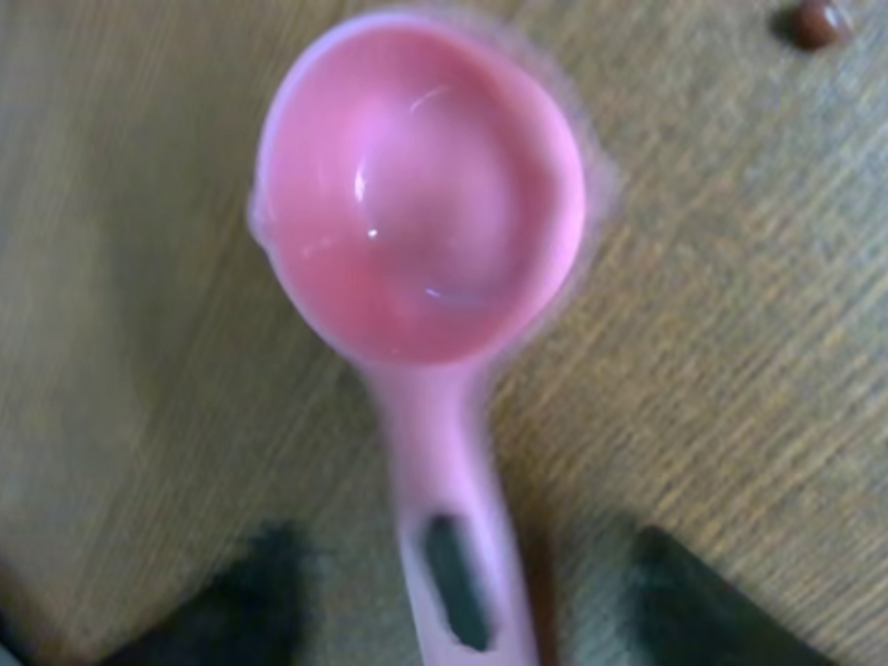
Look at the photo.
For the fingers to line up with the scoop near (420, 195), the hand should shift 0.9 centimeters to the left.
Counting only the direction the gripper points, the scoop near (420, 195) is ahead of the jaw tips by 2.4 centimeters.
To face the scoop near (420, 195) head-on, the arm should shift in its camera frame up.
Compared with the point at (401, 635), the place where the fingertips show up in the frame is higher.
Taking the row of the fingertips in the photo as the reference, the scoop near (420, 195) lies above it.
